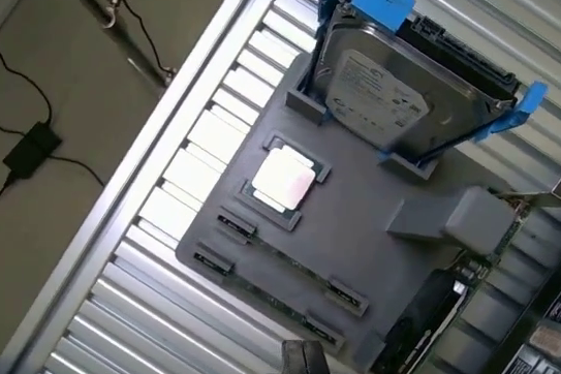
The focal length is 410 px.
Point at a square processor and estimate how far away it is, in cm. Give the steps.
Pixel: (284, 178)
Edges: (268, 203), (299, 153)
Span in the image = sqrt((299 - 268)**2 + (203 - 153)**2) = 59 px
Physical span ~ 4.8 cm
Distance = focal length * physical span / span in the image = 410 * 4.8 / 59 = 33.4 cm
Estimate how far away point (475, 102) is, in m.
0.203
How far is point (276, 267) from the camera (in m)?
0.348
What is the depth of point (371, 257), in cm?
34.6
